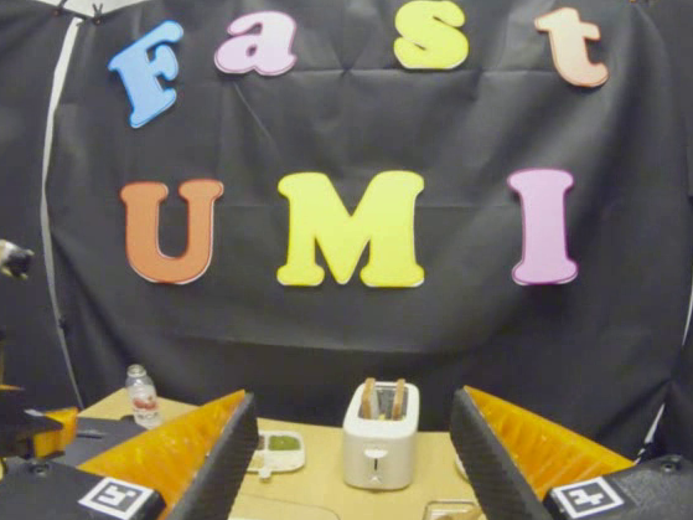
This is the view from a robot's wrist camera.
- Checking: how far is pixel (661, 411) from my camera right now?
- 808 millimeters, roughly.
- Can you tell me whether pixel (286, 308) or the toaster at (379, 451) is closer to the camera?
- The toaster at (379, 451), I think.
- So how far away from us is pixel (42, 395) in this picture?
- It's 856 millimeters away.
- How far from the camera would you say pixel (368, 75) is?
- 934 millimeters, roughly.
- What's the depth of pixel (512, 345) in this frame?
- It's roughly 890 millimeters from the lens.
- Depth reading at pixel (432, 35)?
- Approximately 909 millimeters.
